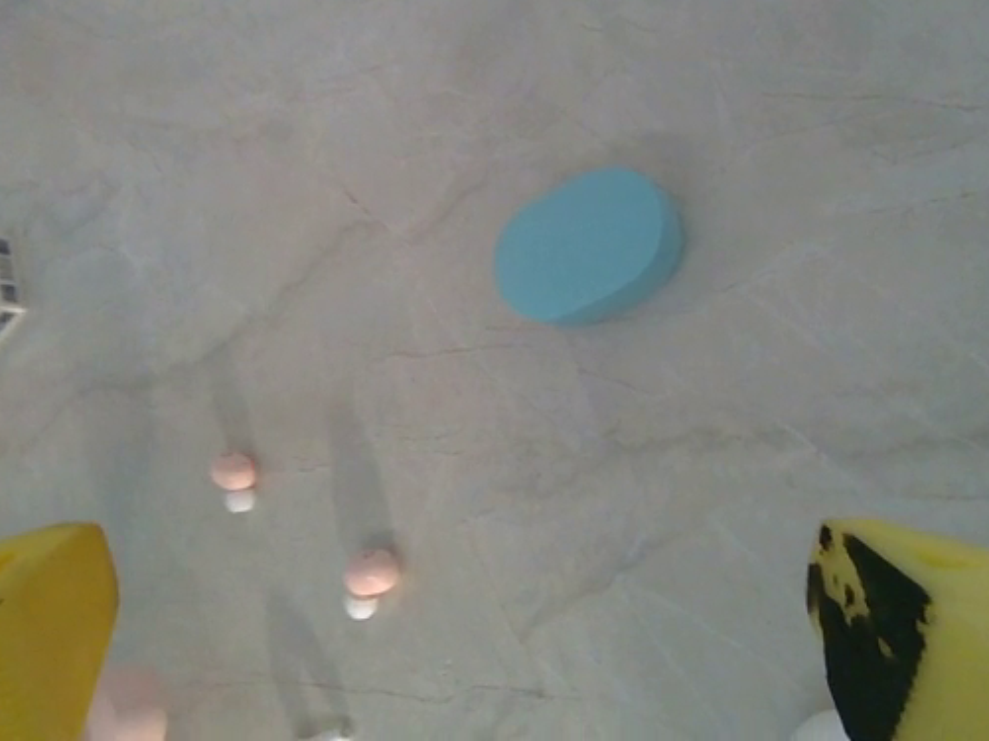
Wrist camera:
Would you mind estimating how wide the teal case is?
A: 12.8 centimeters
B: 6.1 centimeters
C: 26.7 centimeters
B
